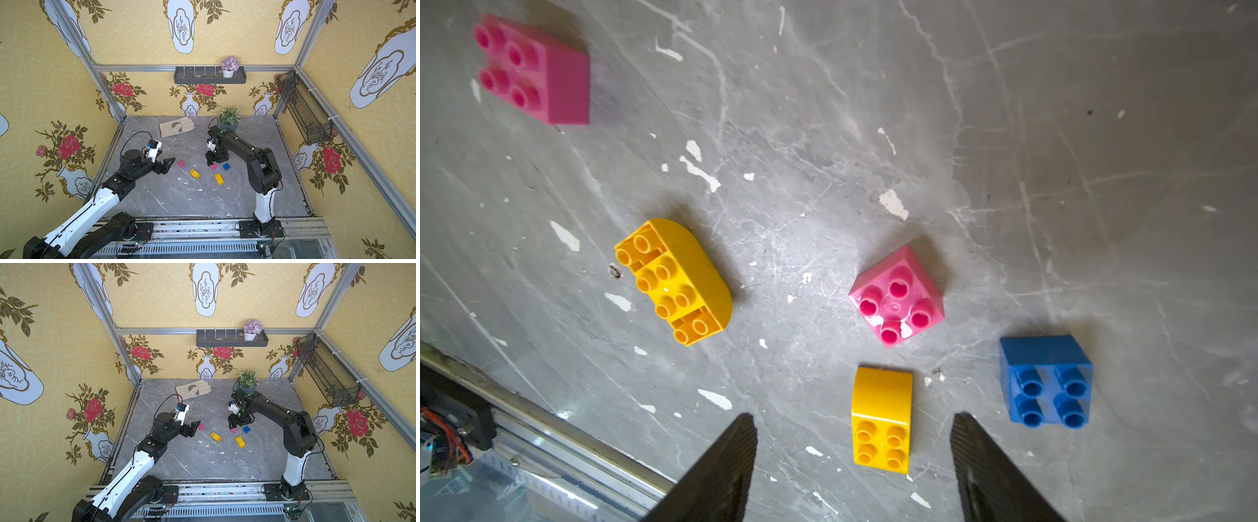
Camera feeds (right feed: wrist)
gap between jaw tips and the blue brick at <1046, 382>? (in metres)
0.093 m

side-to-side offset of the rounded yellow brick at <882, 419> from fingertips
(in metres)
Right by 0.018 m

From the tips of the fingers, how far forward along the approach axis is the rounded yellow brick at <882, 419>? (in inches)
1.7 in

